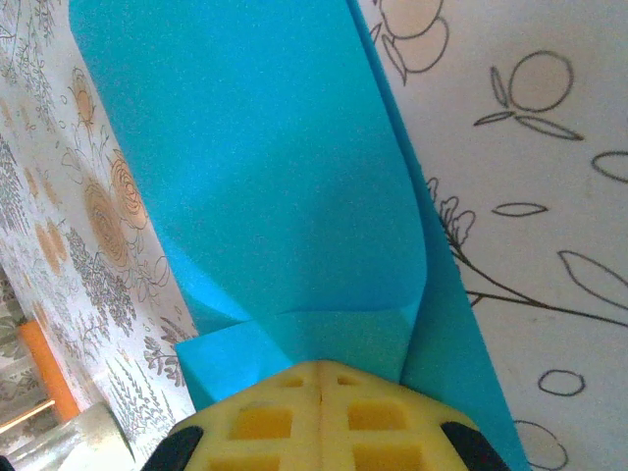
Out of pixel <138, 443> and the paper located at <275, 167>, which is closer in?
The paper located at <275, 167>.
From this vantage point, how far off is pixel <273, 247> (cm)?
Roughly 9.4 centimeters.
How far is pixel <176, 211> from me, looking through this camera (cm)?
Roughly 12.1 centimeters.
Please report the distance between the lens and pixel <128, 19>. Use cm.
Roughly 10.3 centimeters.
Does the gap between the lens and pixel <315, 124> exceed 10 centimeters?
Nope.
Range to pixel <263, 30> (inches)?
Roughly 2.9 inches.
